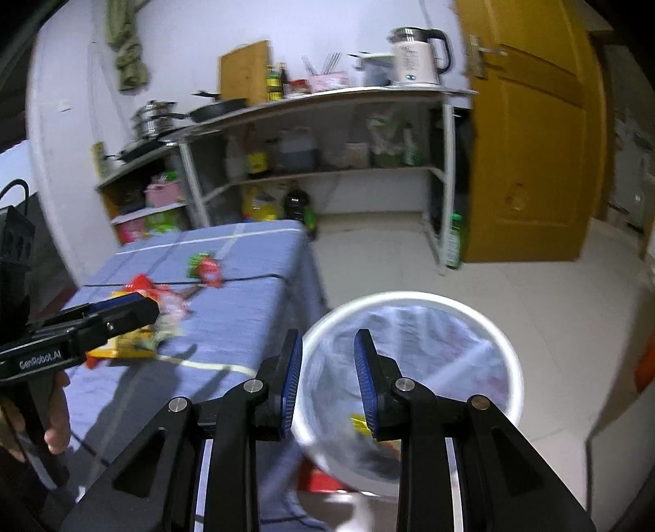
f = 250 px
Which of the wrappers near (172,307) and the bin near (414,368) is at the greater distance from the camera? bin
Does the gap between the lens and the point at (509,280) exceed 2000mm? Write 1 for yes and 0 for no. 0
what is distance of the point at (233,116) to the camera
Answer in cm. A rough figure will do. 74
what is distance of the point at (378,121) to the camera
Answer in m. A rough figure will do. 0.84
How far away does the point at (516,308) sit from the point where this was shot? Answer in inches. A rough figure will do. 29
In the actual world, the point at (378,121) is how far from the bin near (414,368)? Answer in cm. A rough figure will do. 90
